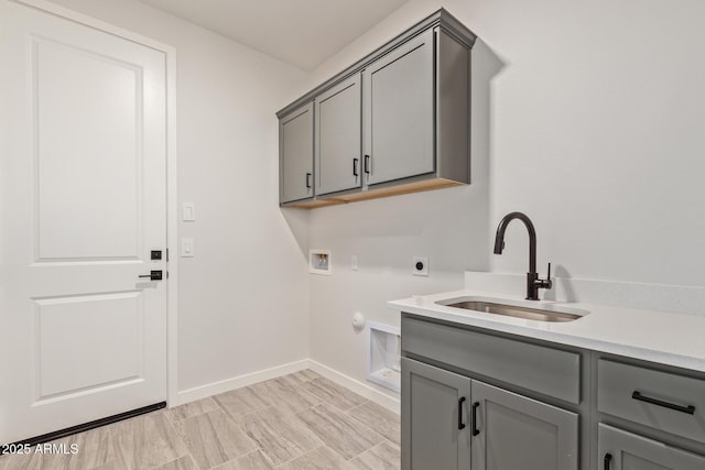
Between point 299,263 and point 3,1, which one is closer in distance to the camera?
point 3,1

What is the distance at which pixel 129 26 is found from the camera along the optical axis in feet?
7.10

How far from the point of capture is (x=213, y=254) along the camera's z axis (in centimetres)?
249

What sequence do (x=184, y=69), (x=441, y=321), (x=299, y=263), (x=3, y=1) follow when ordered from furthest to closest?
(x=299, y=263) → (x=184, y=69) → (x=3, y=1) → (x=441, y=321)

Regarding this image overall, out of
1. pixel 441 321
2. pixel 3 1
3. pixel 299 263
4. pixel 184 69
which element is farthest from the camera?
pixel 299 263

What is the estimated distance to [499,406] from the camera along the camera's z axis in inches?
43.8

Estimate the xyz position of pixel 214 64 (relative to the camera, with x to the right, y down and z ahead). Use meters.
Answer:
(-1.01, -1.25, 2.51)

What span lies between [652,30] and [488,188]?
829 millimetres

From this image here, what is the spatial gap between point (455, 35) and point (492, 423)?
67.5 inches

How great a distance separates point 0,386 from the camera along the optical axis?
1792 mm

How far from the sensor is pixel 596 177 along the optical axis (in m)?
1.41

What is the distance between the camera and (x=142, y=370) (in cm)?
220

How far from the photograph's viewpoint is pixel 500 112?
1.72 meters

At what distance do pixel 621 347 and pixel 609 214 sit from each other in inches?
28.8

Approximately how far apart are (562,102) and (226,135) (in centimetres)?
215

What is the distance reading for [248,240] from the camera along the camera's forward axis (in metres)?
2.66

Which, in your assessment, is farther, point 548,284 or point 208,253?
point 208,253

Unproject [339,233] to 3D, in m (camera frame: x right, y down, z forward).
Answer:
(-0.10, -0.01, 2.68)

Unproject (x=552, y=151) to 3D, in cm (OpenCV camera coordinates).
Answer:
(90, -38, 154)

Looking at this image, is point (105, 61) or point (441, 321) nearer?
point (441, 321)

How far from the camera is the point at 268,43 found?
263 cm

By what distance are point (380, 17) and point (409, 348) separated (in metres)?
2.15

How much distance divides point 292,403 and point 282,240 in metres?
1.23
